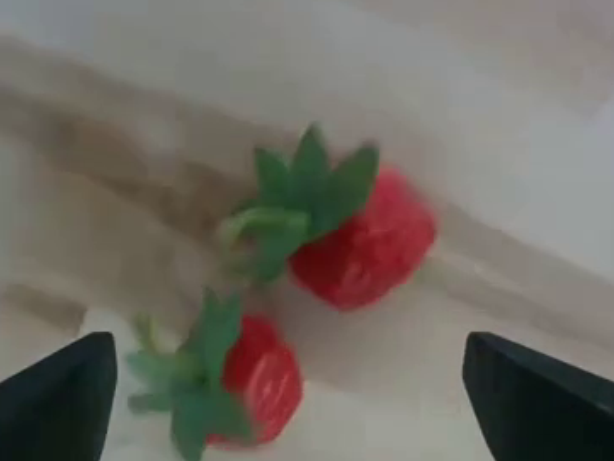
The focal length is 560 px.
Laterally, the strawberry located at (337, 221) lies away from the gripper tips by 0.005 metres to the right.
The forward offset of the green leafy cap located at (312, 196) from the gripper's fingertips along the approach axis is 0.012 metres.
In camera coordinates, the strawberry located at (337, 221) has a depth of 0.105 metres.
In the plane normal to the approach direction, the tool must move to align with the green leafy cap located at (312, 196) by 0.001 metres to the right and 0.029 metres up.
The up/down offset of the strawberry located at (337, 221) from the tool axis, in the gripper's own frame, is 0.026 metres up.
